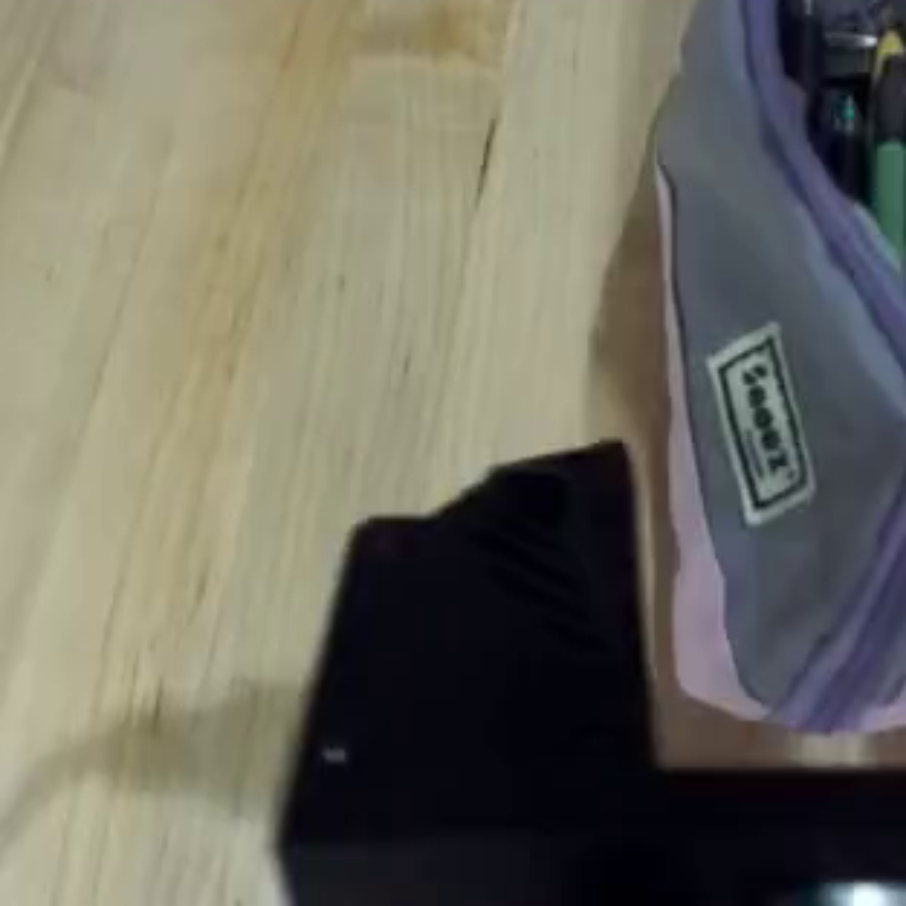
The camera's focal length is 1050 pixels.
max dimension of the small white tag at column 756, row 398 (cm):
3.7
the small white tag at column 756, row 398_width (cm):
1.6
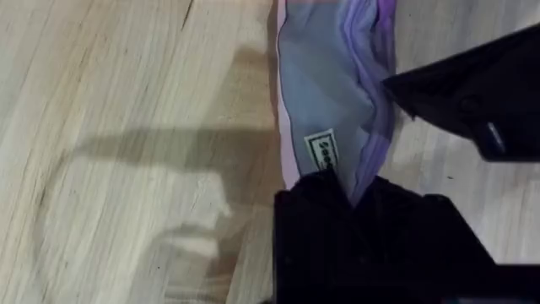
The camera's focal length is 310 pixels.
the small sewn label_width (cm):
1.6
